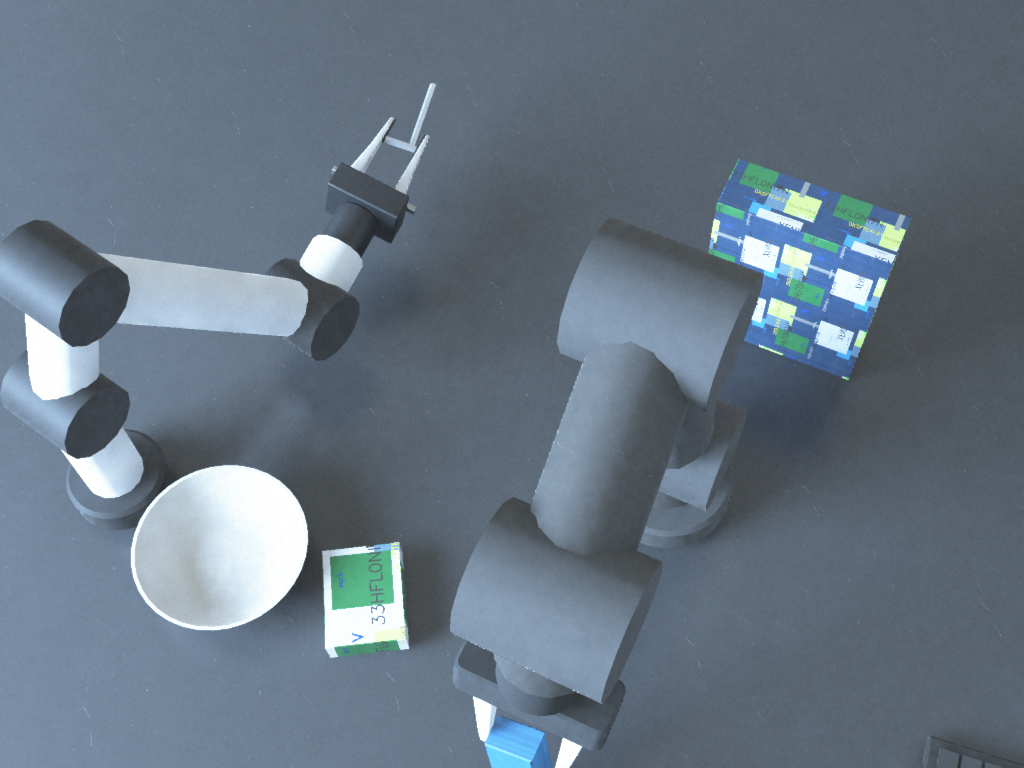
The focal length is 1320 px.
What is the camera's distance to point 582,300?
824 mm

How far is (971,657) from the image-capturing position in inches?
46.21

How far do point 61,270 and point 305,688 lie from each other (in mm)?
427

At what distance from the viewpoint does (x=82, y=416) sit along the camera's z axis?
1092 mm

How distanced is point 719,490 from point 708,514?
0.088ft

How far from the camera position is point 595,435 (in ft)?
2.668

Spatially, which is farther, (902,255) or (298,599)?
(902,255)

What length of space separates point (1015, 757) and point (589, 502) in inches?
21.98

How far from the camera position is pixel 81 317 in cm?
102.2

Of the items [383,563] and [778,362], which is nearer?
[383,563]

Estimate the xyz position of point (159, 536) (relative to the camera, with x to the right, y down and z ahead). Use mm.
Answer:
(-327, 141, 1227)

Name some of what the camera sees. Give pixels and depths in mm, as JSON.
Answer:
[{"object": "box", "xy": [364, 600], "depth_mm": 1189}]

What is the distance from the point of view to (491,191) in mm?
1443

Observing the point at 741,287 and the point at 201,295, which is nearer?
the point at 741,287

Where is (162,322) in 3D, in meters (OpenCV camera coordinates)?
(-0.295, -0.052, 1.117)

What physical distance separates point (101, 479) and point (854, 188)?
0.831m

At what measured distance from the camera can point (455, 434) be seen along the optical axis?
129.8 cm

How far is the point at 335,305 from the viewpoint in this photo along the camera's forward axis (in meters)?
1.250
